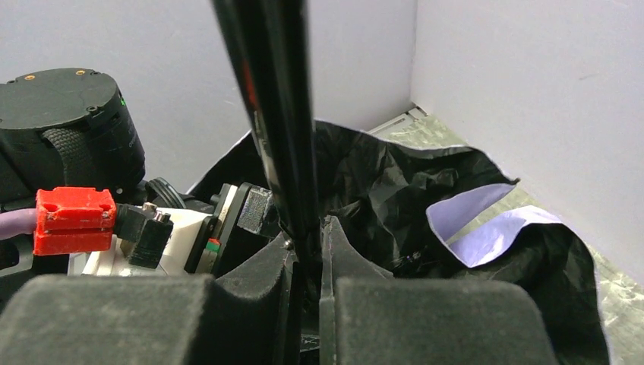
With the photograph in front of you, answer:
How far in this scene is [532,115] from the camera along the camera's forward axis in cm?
47.4

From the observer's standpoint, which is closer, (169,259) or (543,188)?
(169,259)

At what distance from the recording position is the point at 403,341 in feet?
0.099

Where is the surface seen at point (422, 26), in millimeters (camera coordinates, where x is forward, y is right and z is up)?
(604, 174, 283)

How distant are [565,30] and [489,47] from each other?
0.385 feet

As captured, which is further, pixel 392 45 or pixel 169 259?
pixel 392 45

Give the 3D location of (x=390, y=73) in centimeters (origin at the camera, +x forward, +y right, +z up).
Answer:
(67.1, 12.8, 21.9)

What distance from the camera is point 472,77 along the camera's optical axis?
0.546m

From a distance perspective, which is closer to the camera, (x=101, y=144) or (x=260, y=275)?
(x=260, y=275)

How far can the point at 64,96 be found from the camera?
154mm

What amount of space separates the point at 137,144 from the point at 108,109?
0.088 feet

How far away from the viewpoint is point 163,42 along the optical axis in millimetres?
444

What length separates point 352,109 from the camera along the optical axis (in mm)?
685

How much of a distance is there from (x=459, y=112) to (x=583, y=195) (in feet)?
0.807

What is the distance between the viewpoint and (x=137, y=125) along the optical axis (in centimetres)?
50.1

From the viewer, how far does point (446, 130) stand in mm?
661

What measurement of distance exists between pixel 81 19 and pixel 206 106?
18.8 cm
